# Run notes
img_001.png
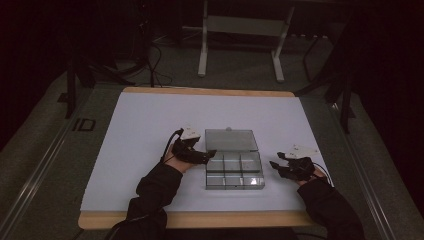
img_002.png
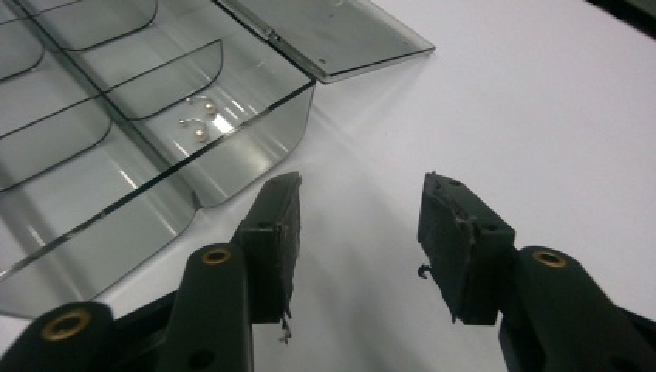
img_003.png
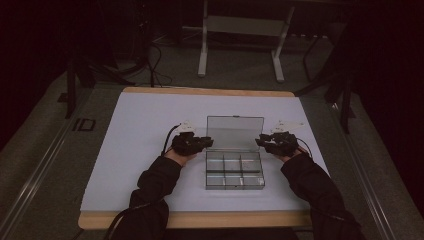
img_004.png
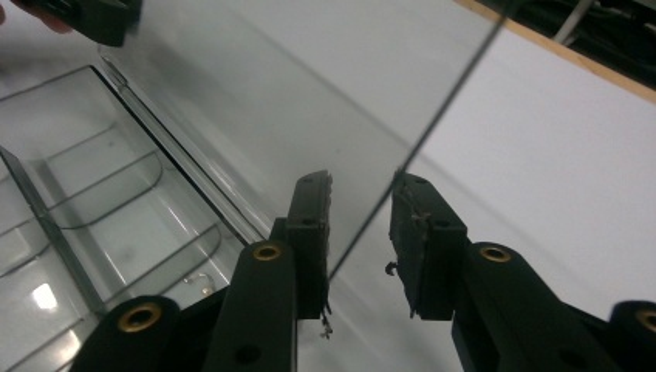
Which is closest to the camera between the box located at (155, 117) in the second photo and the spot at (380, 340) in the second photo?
spot at (380, 340) in the second photo

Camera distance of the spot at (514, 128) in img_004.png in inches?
9.7

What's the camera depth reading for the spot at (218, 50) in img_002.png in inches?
6.6

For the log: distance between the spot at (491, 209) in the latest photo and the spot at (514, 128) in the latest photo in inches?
3.2

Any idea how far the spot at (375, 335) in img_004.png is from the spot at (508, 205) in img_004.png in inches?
4.6

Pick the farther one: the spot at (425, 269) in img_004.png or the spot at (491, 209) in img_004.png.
spot at (491, 209) in img_004.png

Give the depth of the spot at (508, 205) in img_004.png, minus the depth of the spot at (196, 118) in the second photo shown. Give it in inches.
1.7

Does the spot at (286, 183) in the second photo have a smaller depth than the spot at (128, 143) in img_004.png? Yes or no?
Yes

